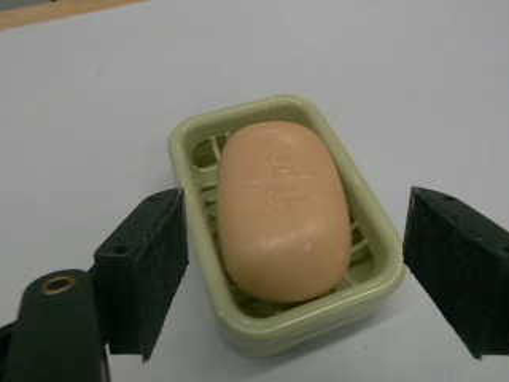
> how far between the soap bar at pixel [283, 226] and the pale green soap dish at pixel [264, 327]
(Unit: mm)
37 millimetres
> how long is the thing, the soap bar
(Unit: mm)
81 millimetres
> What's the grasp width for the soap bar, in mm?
54 millimetres
